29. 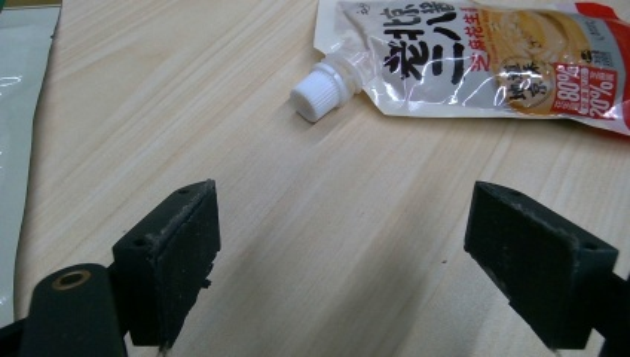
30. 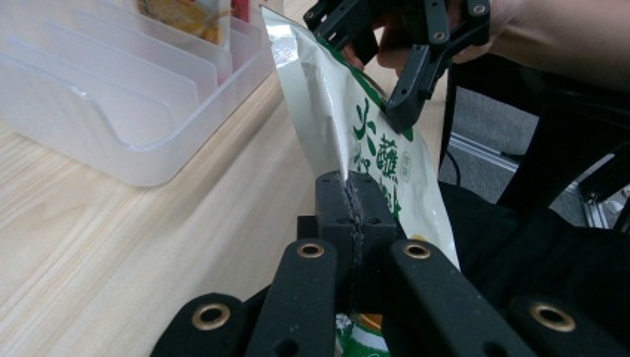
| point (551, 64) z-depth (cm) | 30.5 |
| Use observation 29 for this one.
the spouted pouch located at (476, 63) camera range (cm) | 14.2 |
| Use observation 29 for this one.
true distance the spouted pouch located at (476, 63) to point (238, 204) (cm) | 12.0 |
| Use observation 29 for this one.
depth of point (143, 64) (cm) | 15.7 |
